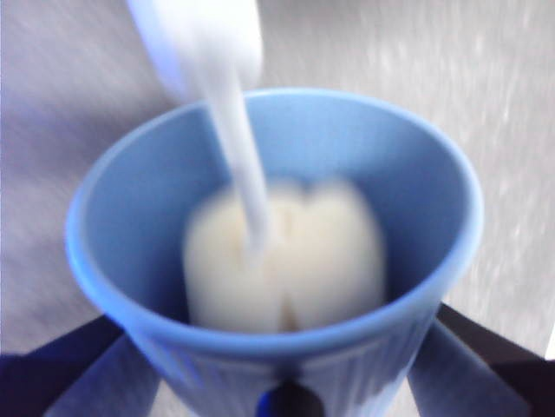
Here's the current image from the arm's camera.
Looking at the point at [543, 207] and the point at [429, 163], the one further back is the point at [543, 207].
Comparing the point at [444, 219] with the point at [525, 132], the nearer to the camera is the point at [444, 219].
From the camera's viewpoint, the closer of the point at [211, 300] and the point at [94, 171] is the point at [94, 171].
